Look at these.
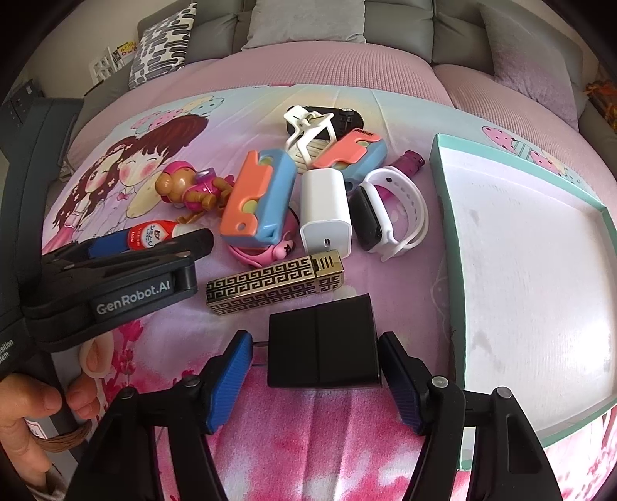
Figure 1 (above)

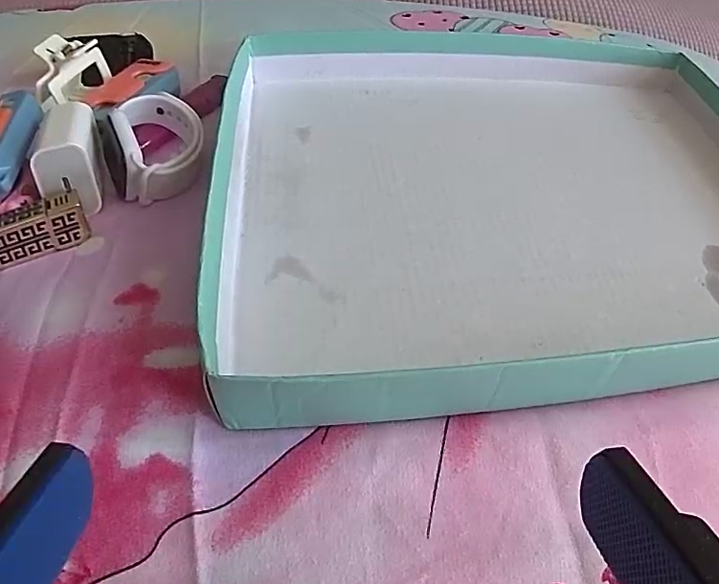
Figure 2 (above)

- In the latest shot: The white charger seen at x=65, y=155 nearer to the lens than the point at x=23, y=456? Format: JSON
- {"estimate": false}
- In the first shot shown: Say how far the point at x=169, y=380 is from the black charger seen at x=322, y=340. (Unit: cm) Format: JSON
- {"estimate_cm": 10.4}
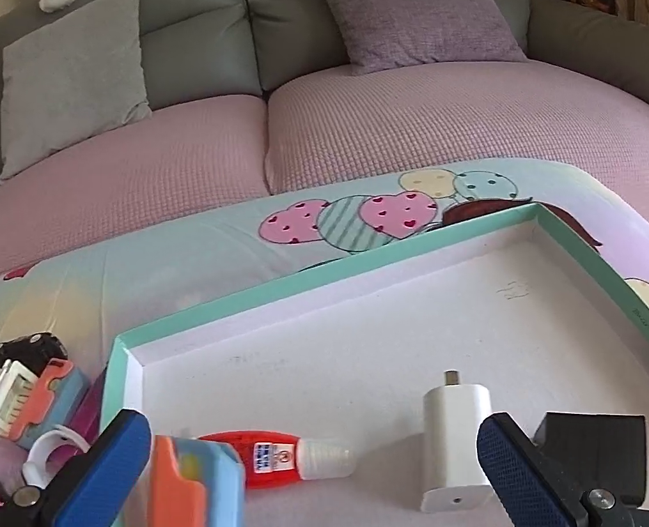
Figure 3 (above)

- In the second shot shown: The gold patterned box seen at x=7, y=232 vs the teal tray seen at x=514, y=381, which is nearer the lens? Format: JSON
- {"estimate": "teal tray"}
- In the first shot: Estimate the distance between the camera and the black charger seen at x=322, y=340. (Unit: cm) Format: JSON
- {"estimate_cm": 10.1}
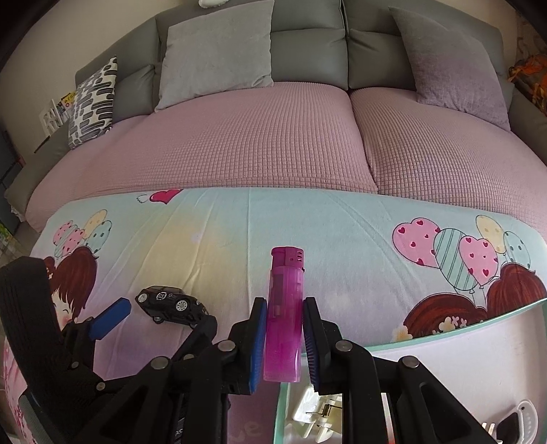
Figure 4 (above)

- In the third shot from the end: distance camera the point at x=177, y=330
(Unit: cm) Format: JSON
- {"estimate_cm": 20.4}
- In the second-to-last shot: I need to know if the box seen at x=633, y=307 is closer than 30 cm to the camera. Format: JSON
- {"estimate": true}
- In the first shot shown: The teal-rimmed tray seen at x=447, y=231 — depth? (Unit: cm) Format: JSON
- {"estimate_cm": 13.1}
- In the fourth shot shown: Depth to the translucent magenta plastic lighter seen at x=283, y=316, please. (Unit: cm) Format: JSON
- {"estimate_cm": 11.0}
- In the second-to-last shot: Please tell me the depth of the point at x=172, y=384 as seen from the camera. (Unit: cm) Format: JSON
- {"estimate_cm": 21.1}
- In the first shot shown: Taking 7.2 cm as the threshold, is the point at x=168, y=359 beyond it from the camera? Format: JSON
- {"estimate": true}
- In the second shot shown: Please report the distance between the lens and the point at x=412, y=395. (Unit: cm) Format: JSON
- {"estimate_cm": 17.4}
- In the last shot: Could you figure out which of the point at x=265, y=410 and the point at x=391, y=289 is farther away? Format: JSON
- {"estimate": "point at x=391, y=289"}
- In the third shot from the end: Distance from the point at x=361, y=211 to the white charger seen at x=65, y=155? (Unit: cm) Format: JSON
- {"estimate_cm": 13.3}
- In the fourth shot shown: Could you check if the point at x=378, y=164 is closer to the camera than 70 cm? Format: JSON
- {"estimate": true}
